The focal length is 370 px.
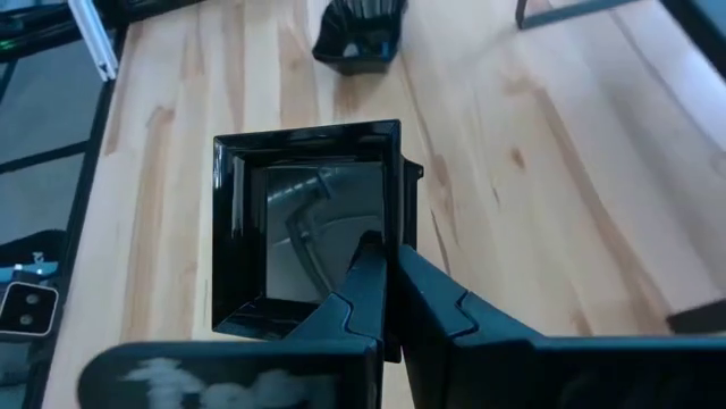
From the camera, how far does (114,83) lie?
491mm

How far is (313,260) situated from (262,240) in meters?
0.020

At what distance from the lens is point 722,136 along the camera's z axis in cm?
29.3

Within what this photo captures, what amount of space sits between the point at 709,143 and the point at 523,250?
0.571 feet

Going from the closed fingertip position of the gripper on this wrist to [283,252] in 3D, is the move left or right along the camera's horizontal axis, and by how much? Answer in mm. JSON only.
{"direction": "left", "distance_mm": 38}

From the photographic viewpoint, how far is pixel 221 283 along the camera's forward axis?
0.388 feet

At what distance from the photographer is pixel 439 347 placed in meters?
0.064

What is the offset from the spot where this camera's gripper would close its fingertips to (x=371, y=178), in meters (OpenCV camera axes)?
(-0.007, -0.026, 0.014)

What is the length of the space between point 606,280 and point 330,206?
0.241 meters

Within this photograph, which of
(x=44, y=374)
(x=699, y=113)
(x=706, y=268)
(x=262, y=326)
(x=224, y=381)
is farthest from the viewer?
(x=44, y=374)

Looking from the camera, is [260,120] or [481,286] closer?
[481,286]

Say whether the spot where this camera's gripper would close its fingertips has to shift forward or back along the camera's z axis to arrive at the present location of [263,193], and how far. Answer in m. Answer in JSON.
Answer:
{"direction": "forward", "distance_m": 0.023}

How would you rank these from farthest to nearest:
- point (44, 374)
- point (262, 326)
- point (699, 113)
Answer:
point (44, 374) > point (699, 113) > point (262, 326)

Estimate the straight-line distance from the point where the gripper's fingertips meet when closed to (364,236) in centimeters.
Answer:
1.8

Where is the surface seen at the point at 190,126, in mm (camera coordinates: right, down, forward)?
(-198, -88, 425)

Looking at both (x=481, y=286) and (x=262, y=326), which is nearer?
(x=262, y=326)

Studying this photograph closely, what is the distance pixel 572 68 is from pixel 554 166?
11.1cm

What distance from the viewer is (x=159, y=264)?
0.354m

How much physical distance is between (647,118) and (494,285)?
19.9cm

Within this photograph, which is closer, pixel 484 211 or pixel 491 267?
pixel 491 267

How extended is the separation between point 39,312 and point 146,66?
12.85 inches

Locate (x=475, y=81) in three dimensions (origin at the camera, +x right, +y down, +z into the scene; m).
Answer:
(0.114, -0.121, 0.367)

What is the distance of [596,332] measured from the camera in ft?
0.833

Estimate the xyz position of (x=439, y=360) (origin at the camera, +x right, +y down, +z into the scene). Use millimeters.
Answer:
(14, 28, 65)

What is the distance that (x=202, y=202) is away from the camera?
0.374 m

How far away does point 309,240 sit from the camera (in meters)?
0.129

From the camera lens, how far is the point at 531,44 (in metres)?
0.372
